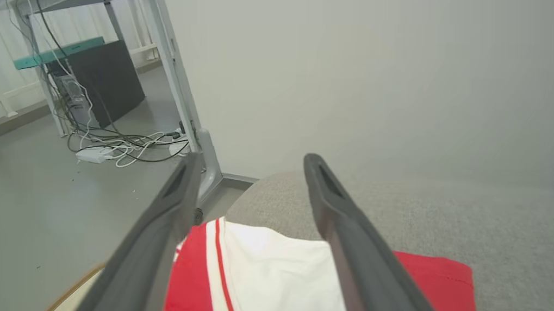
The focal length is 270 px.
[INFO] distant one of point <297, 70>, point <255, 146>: Point <255, 146>
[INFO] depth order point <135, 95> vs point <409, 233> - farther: Point <135, 95>
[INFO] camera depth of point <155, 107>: 1.76 m
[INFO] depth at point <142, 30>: 2.91 m
